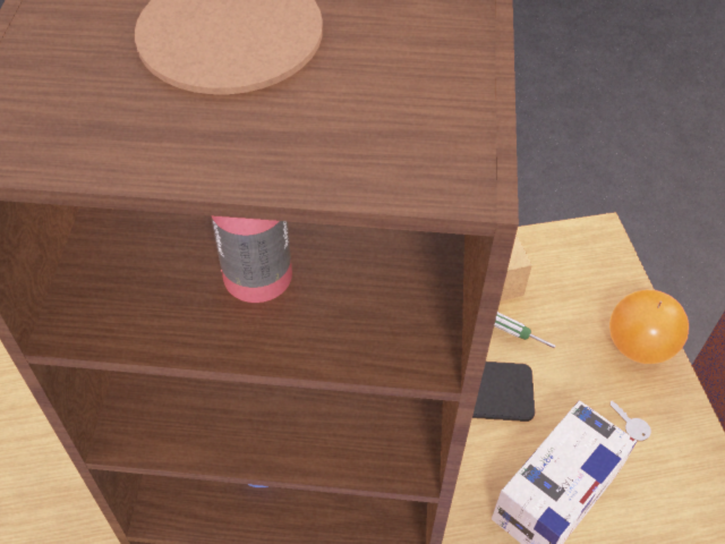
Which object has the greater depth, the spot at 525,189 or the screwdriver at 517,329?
the spot at 525,189
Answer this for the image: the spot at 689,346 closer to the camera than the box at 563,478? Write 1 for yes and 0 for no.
0
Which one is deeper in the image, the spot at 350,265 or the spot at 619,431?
the spot at 619,431
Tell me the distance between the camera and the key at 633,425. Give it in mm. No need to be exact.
roughly 960 mm
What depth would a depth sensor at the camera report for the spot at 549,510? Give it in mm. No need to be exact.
roughly 827 mm
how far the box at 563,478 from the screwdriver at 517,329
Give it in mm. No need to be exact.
roughly 219 mm
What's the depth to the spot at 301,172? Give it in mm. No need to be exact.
roughly 381 mm
